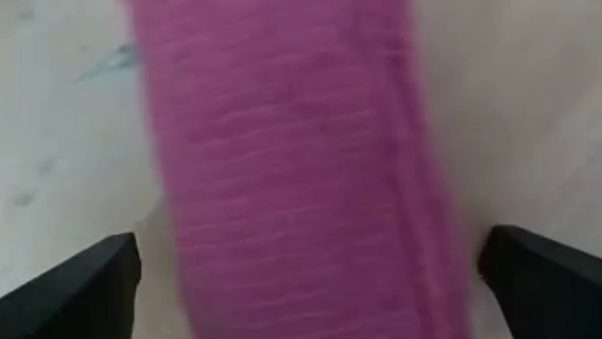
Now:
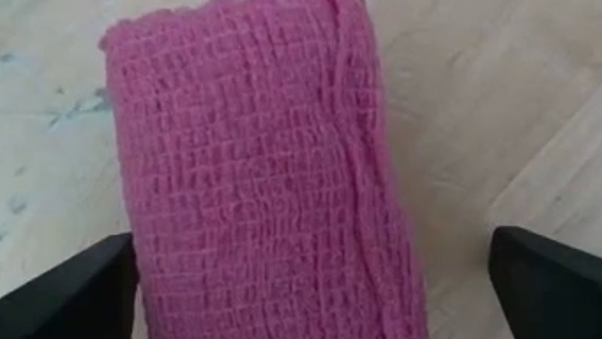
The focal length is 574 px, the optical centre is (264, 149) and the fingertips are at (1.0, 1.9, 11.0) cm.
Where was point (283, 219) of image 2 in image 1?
[315, 167]
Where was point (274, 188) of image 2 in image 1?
[304, 133]
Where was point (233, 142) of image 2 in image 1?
[260, 87]
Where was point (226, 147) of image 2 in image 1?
[253, 93]
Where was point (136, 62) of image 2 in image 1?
[159, 9]
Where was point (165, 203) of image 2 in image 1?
[192, 154]
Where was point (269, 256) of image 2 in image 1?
[300, 205]
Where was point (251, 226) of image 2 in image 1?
[282, 175]
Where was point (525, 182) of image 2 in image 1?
[568, 127]
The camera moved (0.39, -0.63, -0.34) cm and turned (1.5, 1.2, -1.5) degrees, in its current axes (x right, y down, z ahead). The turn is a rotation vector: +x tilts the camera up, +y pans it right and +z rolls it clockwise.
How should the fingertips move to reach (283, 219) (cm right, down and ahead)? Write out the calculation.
Same point in image 1: (315, 167)
Lens distortion: small
With the camera's turn undone = (315, 167) rotated by (-1.5, -1.2, 1.5) degrees = (302, 183)
Disparity in y = 183 - 219 = -36 px
Pixels from centre = 183 - 149 = 34 px
Depth = (focal length * move down - pixels from centre * move ahead) / disparity = (574 * (-0.63) - 34 * (-0.34)) / (-36) = (-361.62 - (-11.56)) / (-36) = -350.06 / (-36) = 9.7 cm
Right of the camera = (x - centre x) * depth / focal length = (283 - 264) * 9.7 / 574 = 0.3 cm
Down from the camera = (y - centre y) * depth / focal length = (219 - 149) * 9.7 / 574 = 1.2 cm
Offset = (right, down, depth) - fingertips = (0.3, 1.2, 9.7) - (1.0, 1.9, 11.0) = (-0.7, -0.7, -1.3) cm
Between the fingers? maybe
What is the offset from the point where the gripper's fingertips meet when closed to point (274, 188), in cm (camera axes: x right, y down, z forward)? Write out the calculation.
Same point in image 1: (304, 133)
Lens distortion: small
With the camera's turn undone = (304, 133) rotated by (-1.5, -1.2, 1.5) degrees = (292, 149)
Disparity in y = 149 - 188 = -39 px
Pixels from centre = 149 - 149 = 0 px
Depth = (focal length * move down - pixels from centre * move ahead) / disparity = (574 * (-0.63) - 0 * (-0.34)) / (-39) = (-361.62 - 0) / (-39) = -361.62 / (-39) = 9.3 cm
Right of the camera = (x - centre x) * depth / focal length = (274 - 264) * 9.3 / 574 = 0.2 cm
Down from the camera = (y - centre y) * depth / focal length = (188 - 149) * 9.3 / 574 = 0.6 cm
Offset = (right, down, depth) - fingertips = (0.2, 0.6, 9.3) - (1.0, 1.9, 11.0) = (-0.8, -1.3, -1.7) cm
Between the fingers? maybe
